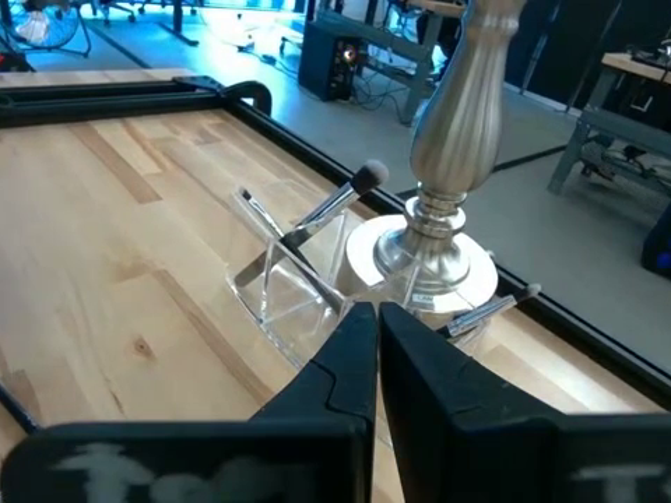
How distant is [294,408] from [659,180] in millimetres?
3062

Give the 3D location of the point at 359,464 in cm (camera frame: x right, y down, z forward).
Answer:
(0.2, 1.6, 3.5)

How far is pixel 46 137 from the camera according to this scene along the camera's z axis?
0.496 m

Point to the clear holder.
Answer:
(292,280)

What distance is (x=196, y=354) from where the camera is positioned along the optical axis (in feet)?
0.985

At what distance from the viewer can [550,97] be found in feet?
14.176

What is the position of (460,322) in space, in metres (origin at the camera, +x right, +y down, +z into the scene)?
(0.070, 0.039, 0.252)

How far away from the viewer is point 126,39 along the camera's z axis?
3.576 m

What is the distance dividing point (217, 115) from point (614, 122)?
2453 mm

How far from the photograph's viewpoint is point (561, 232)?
2382mm

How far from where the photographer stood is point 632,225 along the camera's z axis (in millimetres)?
2602

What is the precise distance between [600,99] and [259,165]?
2613 mm

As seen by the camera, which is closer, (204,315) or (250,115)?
(204,315)

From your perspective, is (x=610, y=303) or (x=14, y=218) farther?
(x=610, y=303)

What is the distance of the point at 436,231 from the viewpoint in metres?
0.336

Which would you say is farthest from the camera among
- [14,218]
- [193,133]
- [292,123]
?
[292,123]

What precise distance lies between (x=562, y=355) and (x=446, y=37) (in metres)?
3.342

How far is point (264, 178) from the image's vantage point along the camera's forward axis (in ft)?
1.682
